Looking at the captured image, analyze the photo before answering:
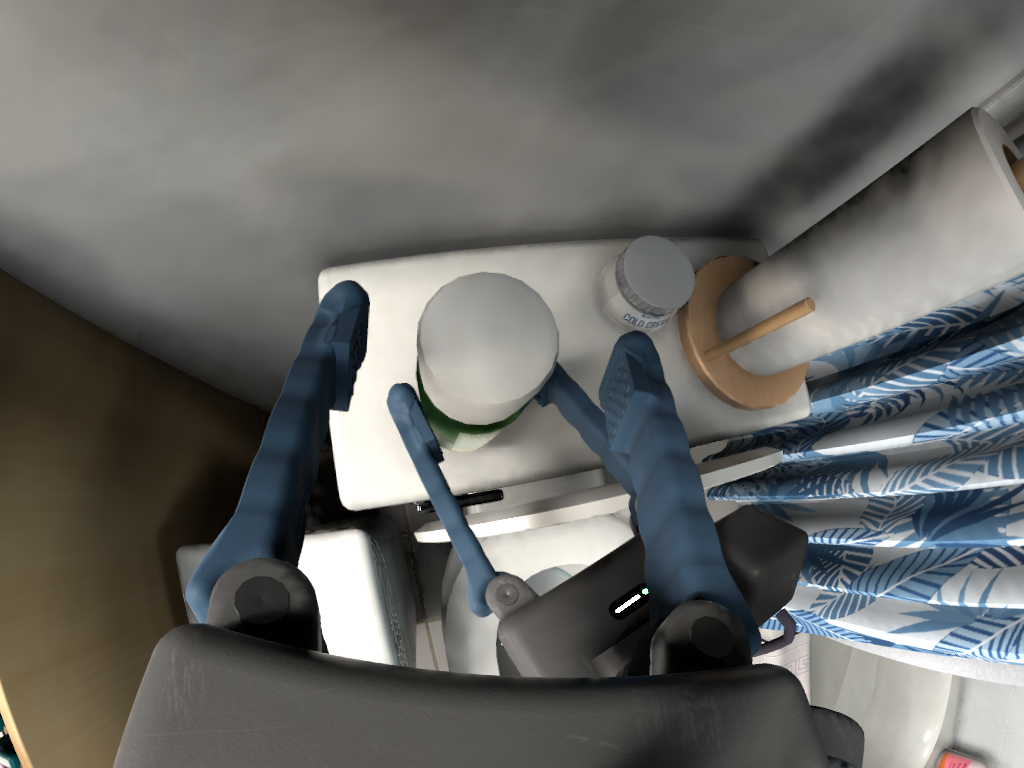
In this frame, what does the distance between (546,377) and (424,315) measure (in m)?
0.048

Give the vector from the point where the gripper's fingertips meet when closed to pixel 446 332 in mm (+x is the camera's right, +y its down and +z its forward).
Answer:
(-14, -3, -13)

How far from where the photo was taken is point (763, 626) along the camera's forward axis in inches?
28.71

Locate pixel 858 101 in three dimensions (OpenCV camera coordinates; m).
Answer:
(0.251, -0.204, 0.239)

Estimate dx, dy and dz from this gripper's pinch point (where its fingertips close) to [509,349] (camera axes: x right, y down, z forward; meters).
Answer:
(0.007, 0.002, -0.011)

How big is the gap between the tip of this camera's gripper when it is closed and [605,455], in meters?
0.089

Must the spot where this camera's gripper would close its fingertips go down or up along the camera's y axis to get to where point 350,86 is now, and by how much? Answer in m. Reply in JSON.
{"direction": "up", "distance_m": 0.136}

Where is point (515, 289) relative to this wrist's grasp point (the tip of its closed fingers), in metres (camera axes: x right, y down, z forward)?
(0.009, -0.020, -0.006)

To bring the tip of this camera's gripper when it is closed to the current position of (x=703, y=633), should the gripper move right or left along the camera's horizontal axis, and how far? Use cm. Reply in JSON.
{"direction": "right", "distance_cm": 4.2}

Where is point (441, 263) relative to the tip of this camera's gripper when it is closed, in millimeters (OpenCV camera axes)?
(-50, -85, 206)

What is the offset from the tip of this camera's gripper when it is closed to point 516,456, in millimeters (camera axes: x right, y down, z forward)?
(12, 69, 183)

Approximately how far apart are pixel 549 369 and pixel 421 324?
4.8 cm

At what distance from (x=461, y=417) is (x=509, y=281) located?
2.32 inches

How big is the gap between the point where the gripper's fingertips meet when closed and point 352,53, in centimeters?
15.6

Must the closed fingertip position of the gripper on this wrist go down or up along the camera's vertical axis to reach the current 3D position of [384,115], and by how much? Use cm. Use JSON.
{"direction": "up", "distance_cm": 13.3}

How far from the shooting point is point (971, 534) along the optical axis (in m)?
0.296

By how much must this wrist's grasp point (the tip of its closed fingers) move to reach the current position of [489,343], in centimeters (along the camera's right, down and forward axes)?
(0.0, 0.0, -1.1)

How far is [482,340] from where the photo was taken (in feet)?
0.540

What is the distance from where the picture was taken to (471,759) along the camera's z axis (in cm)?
4.2

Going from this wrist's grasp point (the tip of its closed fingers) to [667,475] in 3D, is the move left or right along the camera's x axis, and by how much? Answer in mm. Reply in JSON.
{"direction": "right", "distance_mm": 48}
